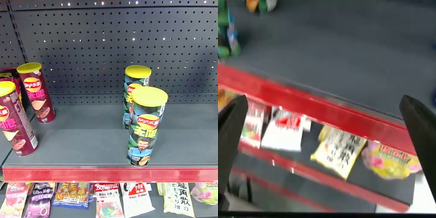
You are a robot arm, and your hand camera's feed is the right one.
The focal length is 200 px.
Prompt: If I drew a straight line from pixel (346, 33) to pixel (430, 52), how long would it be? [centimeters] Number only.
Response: 14.2

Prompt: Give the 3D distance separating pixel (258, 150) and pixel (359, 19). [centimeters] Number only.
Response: 50.7

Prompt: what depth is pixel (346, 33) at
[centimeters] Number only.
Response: 35.6

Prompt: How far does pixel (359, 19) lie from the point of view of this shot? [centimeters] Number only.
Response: 38.2

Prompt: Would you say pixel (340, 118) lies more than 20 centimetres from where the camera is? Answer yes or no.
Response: yes

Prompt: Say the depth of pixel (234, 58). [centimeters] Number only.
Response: 30.1

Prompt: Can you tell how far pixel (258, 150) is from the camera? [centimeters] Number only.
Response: 65.6

